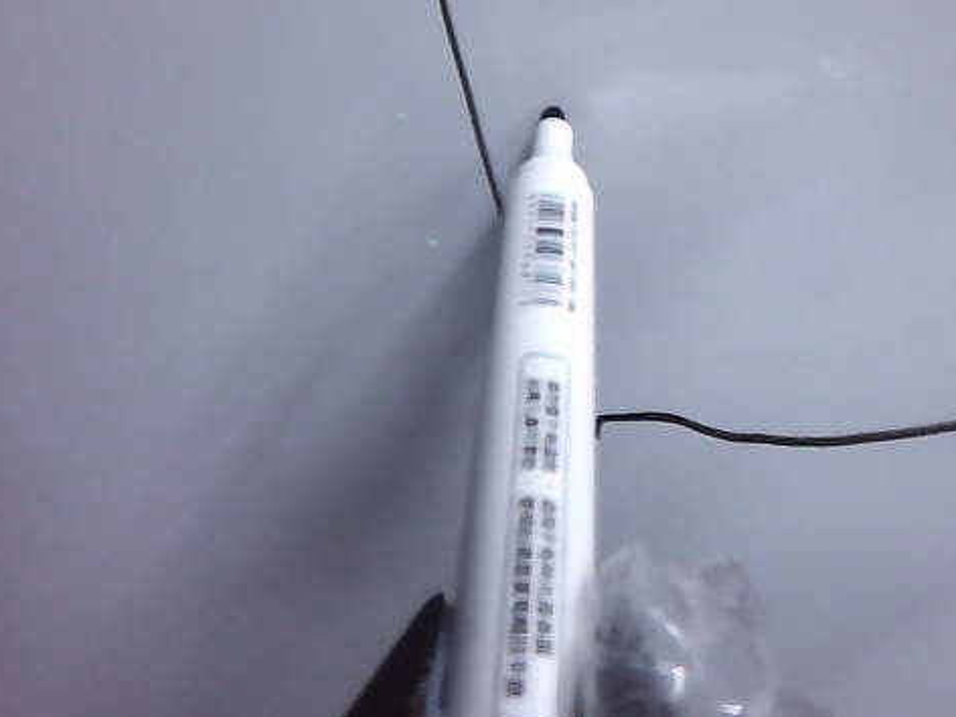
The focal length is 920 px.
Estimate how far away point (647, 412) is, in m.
0.175
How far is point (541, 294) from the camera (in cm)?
12.2
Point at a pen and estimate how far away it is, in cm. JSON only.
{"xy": [533, 442], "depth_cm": 10.5}
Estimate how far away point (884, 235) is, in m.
0.161
